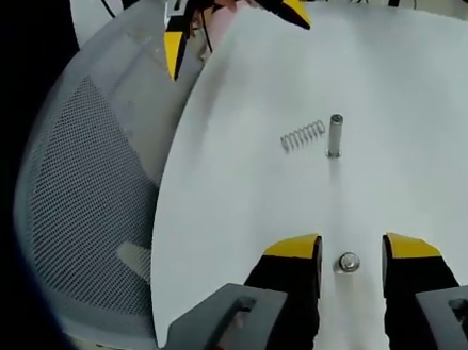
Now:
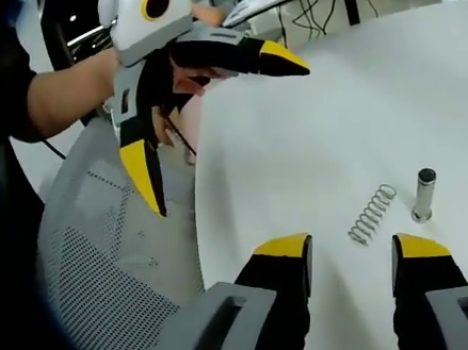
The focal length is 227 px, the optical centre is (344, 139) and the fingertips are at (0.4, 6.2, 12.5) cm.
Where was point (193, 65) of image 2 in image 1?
out of view
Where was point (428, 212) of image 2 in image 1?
[337, 151]
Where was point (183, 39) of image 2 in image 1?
out of view
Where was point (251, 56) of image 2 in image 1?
[275, 1]
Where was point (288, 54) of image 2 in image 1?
[302, 11]
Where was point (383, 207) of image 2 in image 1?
[311, 135]
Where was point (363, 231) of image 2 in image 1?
[290, 142]
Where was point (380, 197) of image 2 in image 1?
[313, 128]
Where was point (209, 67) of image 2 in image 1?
out of view
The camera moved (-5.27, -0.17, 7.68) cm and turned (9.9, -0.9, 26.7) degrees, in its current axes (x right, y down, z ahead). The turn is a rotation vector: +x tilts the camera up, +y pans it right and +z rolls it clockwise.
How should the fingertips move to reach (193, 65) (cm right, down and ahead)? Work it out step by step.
Match in image 1: out of view, so can't triangulate
Estimated depth ≈ 17.3 cm
Right of the camera ≈ -14.4 cm
Down from the camera ≈ -7.0 cm
Offset = (right, down, depth) − fingertips = (-14.4, -7.0, 17.3) − (0.4, 6.2, 12.5) = (-14.8, -13.2, 4.8) cm
Between the fingers? no
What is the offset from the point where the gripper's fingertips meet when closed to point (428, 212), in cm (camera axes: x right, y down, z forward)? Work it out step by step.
Match in image 1: (337, 151)
Lens distortion: too large to triangulate
Estimated depth ≈ 15.6 cm
Right of the camera ≈ 6.3 cm
Down from the camera ≈ 5.5 cm
Offset = (right, down, depth) − fingertips = (6.3, 5.5, 15.6) − (0.4, 6.2, 12.5) = (5.9, -0.7, 3.1) cm
Between the fingers? no
